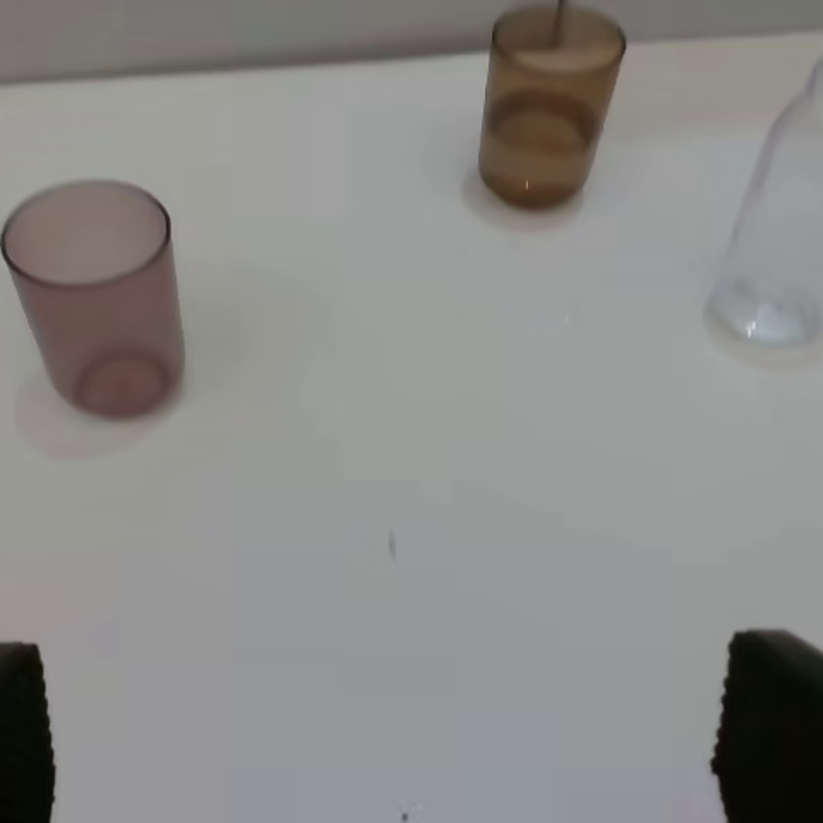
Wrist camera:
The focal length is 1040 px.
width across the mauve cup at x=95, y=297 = 0.063 metres
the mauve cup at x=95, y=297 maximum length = 0.105 metres
